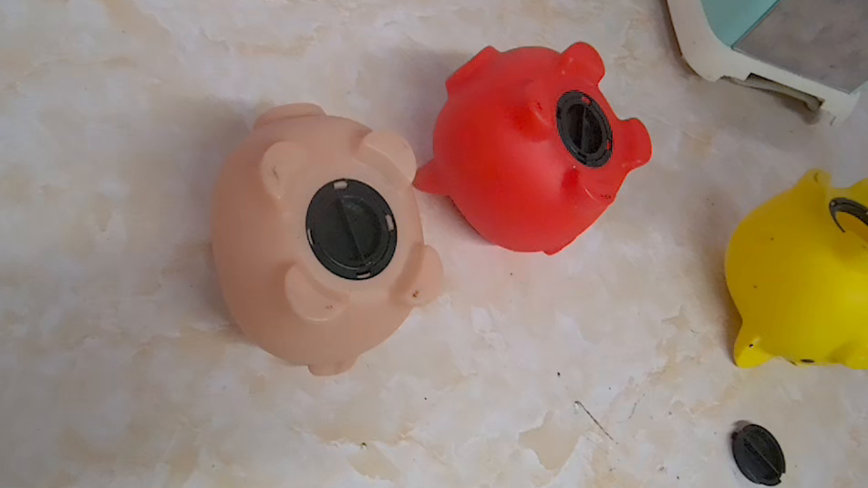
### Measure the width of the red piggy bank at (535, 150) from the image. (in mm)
Roughly 114 mm.

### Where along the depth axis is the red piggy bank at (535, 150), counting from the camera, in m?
Roughly 0.329 m.

